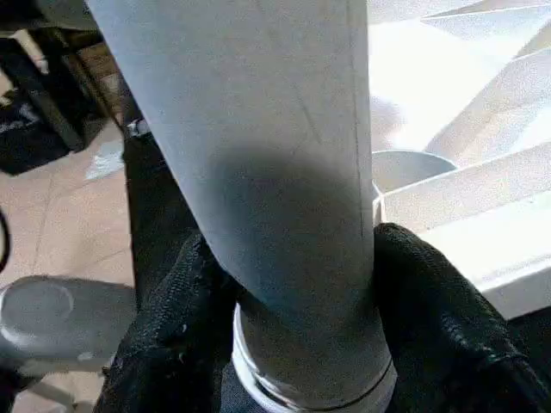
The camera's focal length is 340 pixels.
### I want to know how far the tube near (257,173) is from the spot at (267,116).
1.1cm

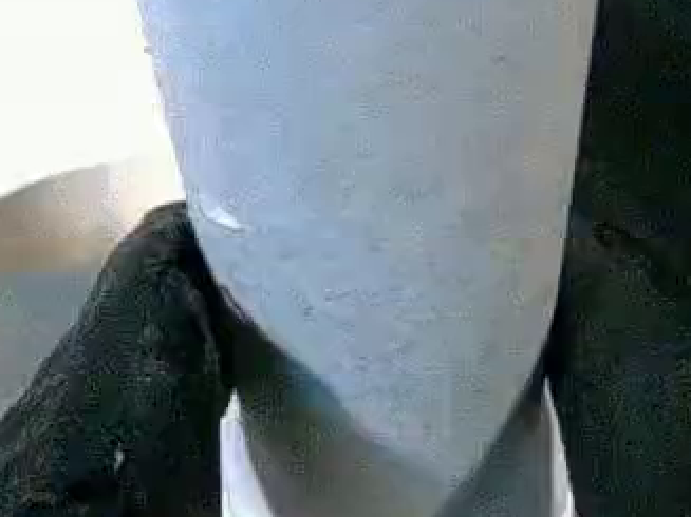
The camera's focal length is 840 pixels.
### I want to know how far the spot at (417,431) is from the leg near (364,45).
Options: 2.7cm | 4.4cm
4.4cm

